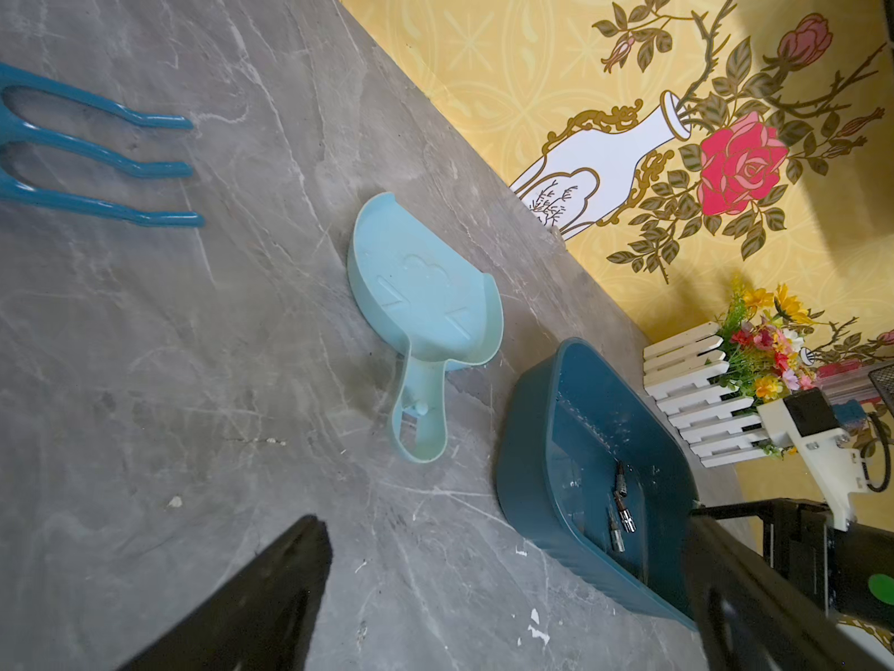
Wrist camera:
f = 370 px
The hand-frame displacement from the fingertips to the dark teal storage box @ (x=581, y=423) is 8.8 cm to the right, 18.4 cm down and 25.7 cm forward.
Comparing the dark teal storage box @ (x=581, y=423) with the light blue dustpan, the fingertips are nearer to the light blue dustpan.
